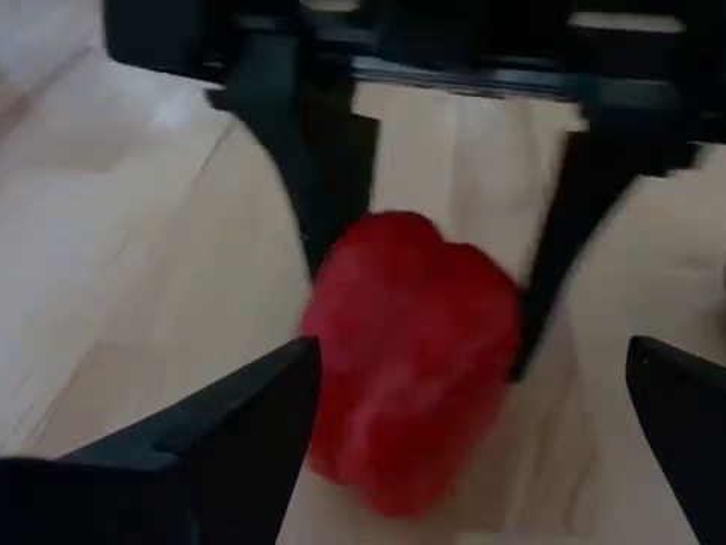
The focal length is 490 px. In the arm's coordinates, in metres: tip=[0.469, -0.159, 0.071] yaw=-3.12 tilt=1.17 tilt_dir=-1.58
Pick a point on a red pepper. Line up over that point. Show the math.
Red pepper: pixel (410, 318)
Going straight down, the gripper lands at: (472, 405)
Offset right in the picture ≈ -0.017 m
Offset up in the picture ≈ 0.015 m
Picture right, in the arm's axes = (cos(yaw), sin(yaw)) = (cos(-3.12), sin(-3.12)) = (-1.000, -0.022)
Picture up, in the arm's axes = (-sin(yaw), cos(yaw)) = (0.022, -1.000)
Move = offset right * picture right + offset up * picture up = -0.017 * (-1.000, -0.022) + 0.015 * (0.022, -1.000) = (0.017, -0.015) m
Target = tip + move = (0.469, -0.159) + (0.017, -0.015) = (0.486, -0.174) m
Length of the move = sqrt(0.017^2 + (-0.015)^2) = 0.023 m
Lined up before moving (within 0.02 m)? 0.023 >= 0.02, so no
